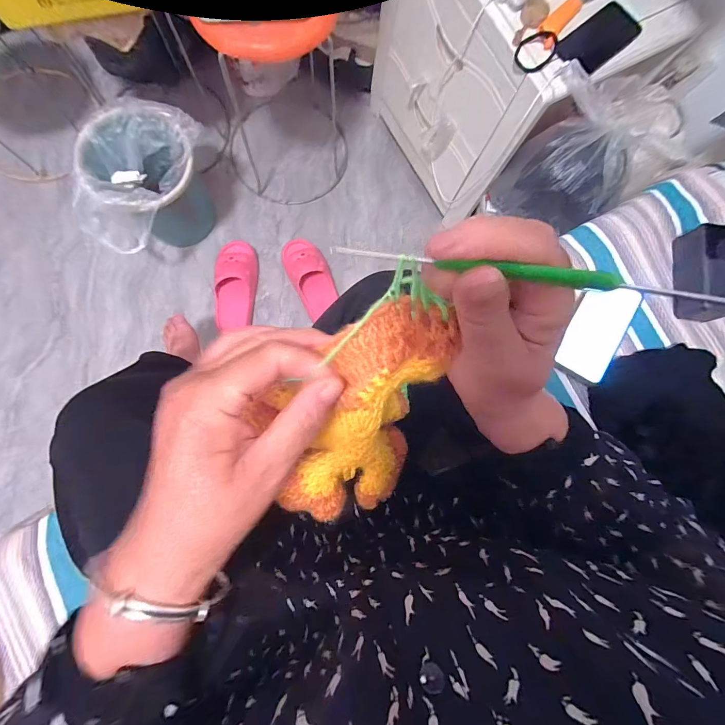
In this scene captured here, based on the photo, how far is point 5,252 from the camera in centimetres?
106.7

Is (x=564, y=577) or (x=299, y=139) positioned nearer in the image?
(x=564, y=577)

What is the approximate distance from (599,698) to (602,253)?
1.833 feet

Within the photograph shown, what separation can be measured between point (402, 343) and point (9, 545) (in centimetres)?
58.2

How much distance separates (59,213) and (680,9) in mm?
1631

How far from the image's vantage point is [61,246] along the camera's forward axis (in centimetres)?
104.8

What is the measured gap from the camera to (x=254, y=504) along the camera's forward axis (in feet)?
0.52

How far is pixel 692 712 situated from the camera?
0.418ft

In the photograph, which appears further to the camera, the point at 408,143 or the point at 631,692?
the point at 408,143

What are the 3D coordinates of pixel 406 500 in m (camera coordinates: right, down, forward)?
(0.044, 0.137, 0.349)

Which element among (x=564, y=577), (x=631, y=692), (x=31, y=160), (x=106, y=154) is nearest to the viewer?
(x=631, y=692)

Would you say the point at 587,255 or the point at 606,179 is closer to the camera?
the point at 587,255

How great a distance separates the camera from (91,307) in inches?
39.50

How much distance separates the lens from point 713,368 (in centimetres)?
51.5

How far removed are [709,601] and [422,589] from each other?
159mm

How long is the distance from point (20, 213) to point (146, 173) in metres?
0.54

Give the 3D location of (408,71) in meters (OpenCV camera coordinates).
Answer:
(0.124, -0.782, 0.943)

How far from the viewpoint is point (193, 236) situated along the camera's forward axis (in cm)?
101.2

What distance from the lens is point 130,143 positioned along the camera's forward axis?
2.692ft

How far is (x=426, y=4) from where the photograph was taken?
2.575ft

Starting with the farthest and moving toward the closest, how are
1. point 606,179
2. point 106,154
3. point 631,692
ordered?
point 106,154, point 606,179, point 631,692

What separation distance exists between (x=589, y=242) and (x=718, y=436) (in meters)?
0.31

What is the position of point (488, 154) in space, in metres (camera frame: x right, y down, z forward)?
(0.294, -0.484, 0.817)
